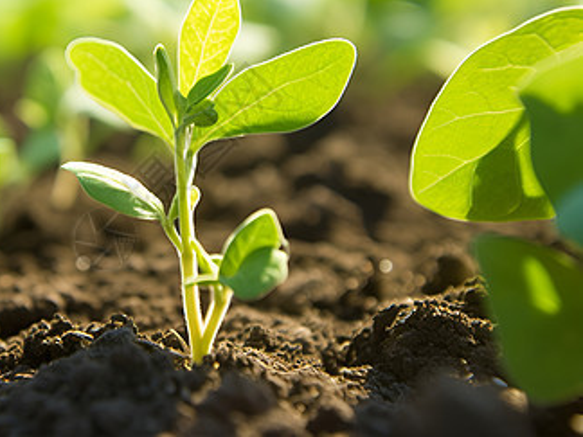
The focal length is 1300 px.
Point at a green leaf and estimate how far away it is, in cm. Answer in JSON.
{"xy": [281, 92], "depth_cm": 33.8}
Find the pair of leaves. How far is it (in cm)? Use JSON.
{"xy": [204, 56], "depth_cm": 34.3}
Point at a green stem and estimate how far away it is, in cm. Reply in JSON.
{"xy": [188, 243], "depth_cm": 34.6}
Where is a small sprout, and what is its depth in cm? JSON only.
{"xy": [197, 124], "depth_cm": 33.9}
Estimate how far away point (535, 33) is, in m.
0.330
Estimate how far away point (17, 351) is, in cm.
38.1
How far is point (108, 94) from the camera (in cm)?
34.8
